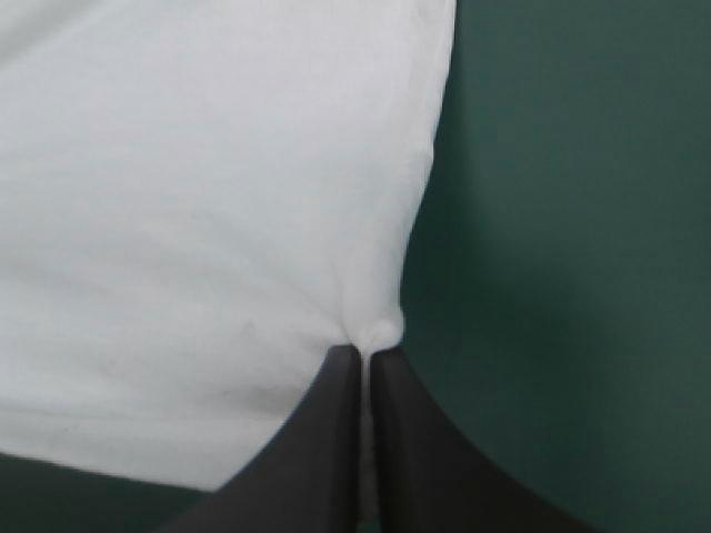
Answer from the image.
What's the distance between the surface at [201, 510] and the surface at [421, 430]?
34 millimetres
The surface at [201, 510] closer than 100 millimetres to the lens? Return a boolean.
True
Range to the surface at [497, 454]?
285 millimetres
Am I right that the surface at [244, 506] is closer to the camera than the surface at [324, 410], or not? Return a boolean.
True
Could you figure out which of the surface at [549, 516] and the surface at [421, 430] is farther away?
The surface at [421, 430]
